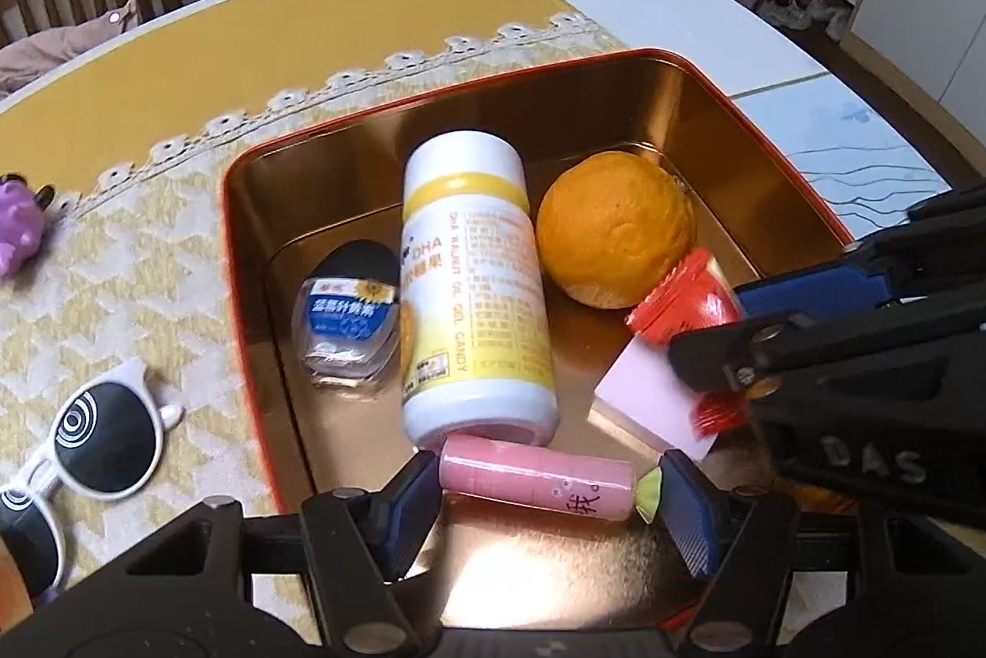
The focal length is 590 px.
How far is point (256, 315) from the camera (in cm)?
16.5
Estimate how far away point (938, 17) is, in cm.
134.1
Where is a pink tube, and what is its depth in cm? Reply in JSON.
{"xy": [526, 475], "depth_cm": 14.6}
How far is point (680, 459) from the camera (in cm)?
13.5
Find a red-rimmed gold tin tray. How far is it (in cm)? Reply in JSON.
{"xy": [302, 193], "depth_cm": 20.4}
